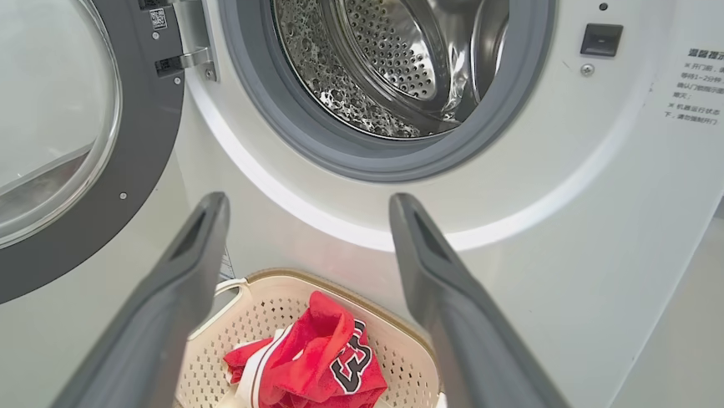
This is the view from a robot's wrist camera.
When you look at this photo, can you tell me which of the two, the basket near x=293, y=284 or the point near x=310, y=369, is positioned farther away from the camera that took it? Answer in a sentence.
Answer:
My answer is the basket.
Work out how far point x=468, y=139 is from the camera's viewpoint. Tell me briefly.
Answer:
Somewhere near 13.6 in.
Along the viewing direction, how far away is the open drum near x=392, y=17? Tell me briefly.
Answer:
Depth: 25.9 in.
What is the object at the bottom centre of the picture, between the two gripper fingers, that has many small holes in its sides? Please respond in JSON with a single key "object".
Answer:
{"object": "laundry basket"}
From the open drum near x=392, y=17, how far is the basket near x=293, y=284? Tell me briefly.
Answer:
Estimated: 17.6 in.
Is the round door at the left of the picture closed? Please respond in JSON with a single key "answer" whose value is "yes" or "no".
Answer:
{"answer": "no"}
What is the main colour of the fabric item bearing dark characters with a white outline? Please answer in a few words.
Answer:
Bright red
